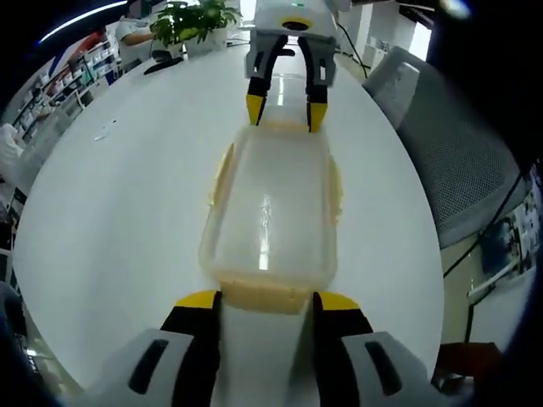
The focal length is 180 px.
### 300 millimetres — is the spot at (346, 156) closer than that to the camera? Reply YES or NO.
YES.

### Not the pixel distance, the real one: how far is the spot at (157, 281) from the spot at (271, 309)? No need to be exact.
101 millimetres.

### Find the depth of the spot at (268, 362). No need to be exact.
101 millimetres.

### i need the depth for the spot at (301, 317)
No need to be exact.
120 millimetres.

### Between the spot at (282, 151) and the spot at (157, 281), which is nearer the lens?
The spot at (157, 281).

